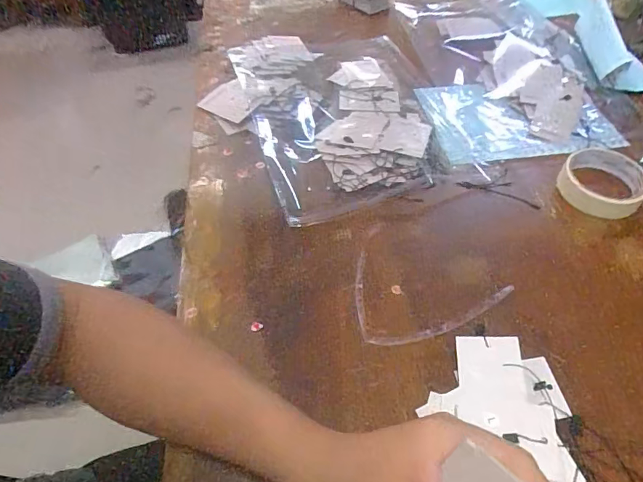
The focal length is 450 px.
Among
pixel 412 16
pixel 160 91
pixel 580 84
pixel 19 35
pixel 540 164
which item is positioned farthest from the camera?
pixel 19 35

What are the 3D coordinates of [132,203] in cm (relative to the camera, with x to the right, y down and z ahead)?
(-84.7, -16.9, 210.7)

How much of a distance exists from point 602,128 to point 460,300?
328 millimetres

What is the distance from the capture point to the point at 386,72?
0.639 m

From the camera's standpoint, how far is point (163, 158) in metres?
1.968

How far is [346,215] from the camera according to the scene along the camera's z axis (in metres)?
0.468

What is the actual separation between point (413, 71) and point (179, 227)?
858 mm

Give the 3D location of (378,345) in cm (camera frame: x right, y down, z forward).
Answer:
(4.9, 8.9, 37.9)

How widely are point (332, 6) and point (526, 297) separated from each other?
2.011 ft

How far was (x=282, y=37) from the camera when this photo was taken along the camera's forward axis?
0.691 m

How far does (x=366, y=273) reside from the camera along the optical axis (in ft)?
1.394

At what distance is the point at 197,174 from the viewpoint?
1.704 ft

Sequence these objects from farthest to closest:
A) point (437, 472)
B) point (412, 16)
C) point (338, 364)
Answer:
point (412, 16) → point (338, 364) → point (437, 472)

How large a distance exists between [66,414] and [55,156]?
1401 mm

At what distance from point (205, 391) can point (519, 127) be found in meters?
0.467

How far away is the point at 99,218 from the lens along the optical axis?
7.078 ft

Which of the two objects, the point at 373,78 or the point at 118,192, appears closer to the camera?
the point at 373,78

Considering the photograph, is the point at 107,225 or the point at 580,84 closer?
the point at 580,84

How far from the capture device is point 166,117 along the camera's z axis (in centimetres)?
187.7

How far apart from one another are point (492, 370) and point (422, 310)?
8.0 centimetres

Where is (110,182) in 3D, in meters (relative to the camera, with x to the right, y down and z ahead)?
(-0.932, -0.261, 2.087)

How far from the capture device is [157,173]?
200.7 centimetres

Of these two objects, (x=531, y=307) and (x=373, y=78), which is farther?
(x=373, y=78)
